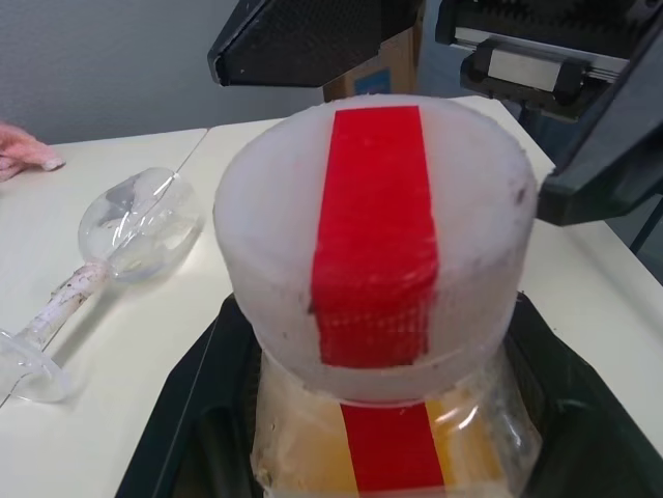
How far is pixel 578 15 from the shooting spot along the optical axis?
0.306 feet

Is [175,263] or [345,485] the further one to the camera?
[175,263]

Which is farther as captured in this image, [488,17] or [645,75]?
[488,17]

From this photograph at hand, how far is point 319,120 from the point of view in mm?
65

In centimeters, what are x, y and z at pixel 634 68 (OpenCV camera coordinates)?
(4.9, -3.0, 6.5)

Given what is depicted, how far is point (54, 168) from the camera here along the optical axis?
21.04 inches

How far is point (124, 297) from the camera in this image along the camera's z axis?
11.63 inches

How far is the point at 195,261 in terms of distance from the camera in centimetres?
31.7

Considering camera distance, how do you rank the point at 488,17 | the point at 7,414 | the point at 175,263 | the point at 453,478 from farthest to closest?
1. the point at 175,263
2. the point at 7,414
3. the point at 488,17
4. the point at 453,478

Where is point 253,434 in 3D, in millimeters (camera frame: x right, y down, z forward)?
(-12, 29, 64)

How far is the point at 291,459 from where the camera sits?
0.205 feet

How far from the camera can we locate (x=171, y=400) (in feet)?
0.20

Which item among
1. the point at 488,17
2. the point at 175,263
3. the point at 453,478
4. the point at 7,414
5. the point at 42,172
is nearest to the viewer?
the point at 453,478

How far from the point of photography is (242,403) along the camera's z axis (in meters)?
0.06

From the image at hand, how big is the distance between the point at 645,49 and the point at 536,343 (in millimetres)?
52

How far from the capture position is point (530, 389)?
6.3cm

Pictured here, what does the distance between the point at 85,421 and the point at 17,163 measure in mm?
480

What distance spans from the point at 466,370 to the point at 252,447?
35mm

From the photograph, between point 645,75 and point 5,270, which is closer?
point 645,75

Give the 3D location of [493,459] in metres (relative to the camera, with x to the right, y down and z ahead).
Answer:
(0.025, 0.031, 0.061)

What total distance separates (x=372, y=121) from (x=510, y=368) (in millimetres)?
46

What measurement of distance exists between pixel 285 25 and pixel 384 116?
0.135 ft

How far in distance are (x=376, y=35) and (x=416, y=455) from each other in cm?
9.5
